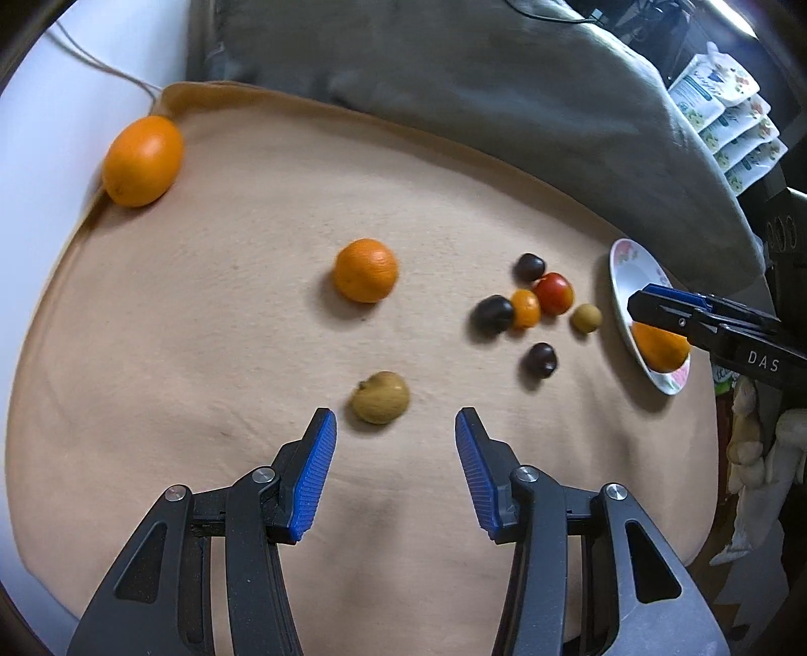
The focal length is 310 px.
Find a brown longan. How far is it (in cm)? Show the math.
Pixel: (380, 397)
Opposite edges: (358, 419), (403, 378)
Apparent size = √((403 - 358)² + (419 - 378)²) = 61 px
True size ≈ 3.0 cm
Distance from the camera = focal length · true size / apparent size = 310 · 3.0 / 61 = 15.2 cm
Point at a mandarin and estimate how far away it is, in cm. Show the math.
Pixel: (366, 270)
Opposite edges: (343, 298), (386, 247)
Apparent size = √((386 - 343)² + (298 - 247)²) = 67 px
True size ≈ 3.7 cm
Distance from the camera = focal length · true size / apparent size = 310 · 3.7 / 67 = 17.1 cm
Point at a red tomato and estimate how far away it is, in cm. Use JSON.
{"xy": [554, 293], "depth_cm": 20.7}
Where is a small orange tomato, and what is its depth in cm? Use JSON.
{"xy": [526, 308], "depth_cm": 19.7}
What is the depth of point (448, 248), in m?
0.216
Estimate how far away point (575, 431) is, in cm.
19.6
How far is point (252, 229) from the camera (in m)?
0.175
